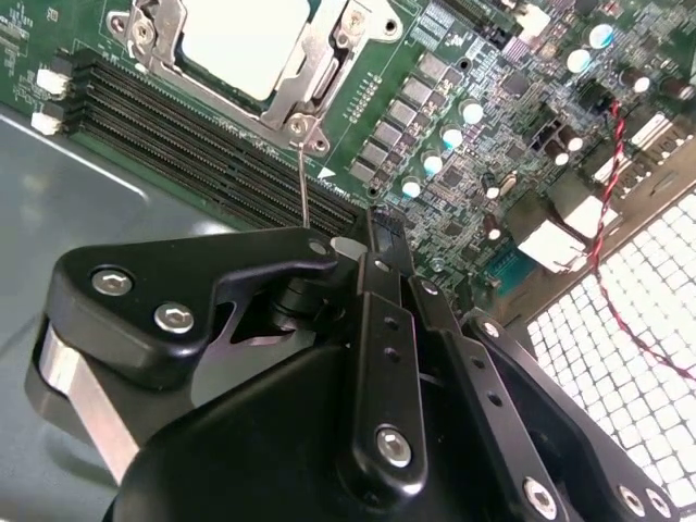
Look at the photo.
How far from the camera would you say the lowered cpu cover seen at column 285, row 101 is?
0.175 m
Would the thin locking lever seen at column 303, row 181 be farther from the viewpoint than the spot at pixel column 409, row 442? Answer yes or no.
Yes
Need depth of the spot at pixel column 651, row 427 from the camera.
0.124 m
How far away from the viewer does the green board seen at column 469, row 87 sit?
0.172 m
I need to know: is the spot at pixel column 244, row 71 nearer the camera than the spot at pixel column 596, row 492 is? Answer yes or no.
No
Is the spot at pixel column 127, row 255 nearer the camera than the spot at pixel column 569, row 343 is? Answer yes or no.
Yes
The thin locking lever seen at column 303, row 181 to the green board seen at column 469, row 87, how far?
0.081 m
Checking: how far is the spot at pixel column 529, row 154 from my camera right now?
0.185 m
